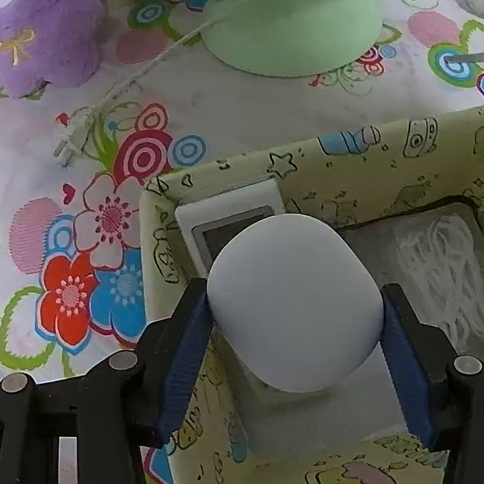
The white charger block at column 300, row 310: how wide?
Roughly 4.6 cm.

The white charger block at column 300, row 310 or the purple plush toy at column 33, row 9, which one's closer?
The white charger block.

